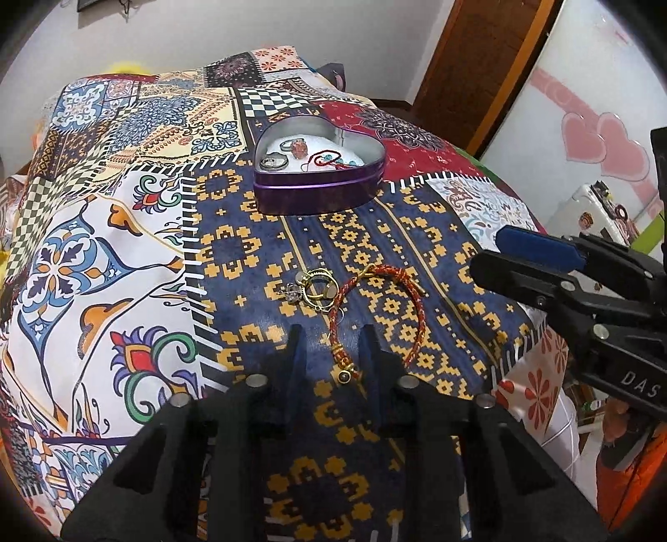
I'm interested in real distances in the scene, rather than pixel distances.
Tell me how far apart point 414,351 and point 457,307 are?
0.143 feet

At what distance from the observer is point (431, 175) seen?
8.33 inches

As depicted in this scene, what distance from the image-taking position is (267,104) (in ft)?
0.875

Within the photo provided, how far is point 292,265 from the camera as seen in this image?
150 millimetres

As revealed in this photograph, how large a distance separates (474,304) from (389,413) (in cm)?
10.7

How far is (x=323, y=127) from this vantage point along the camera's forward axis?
19.9cm

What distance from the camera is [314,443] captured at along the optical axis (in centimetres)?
8.9

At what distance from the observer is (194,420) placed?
2.31 inches

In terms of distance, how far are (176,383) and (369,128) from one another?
0.284 m

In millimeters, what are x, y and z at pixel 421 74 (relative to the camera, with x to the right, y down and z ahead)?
(705, -1580, 1554)

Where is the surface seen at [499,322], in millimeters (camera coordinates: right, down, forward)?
(104, 34, 136)

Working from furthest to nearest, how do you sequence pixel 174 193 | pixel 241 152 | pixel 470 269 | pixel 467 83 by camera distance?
pixel 467 83 → pixel 241 152 → pixel 174 193 → pixel 470 269

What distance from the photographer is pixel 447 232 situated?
0.173 meters

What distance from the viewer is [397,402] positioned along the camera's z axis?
71 millimetres

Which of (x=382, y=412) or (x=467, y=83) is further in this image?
(x=467, y=83)

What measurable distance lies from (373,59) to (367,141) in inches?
71.37

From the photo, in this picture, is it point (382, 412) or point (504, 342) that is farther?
point (504, 342)

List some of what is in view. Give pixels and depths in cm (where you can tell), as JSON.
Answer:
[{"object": "wooden door", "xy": [487, 63]}, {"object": "red cord bracelet", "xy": [377, 309]}, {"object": "purple heart-shaped tin", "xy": [319, 190], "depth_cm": 15.8}]
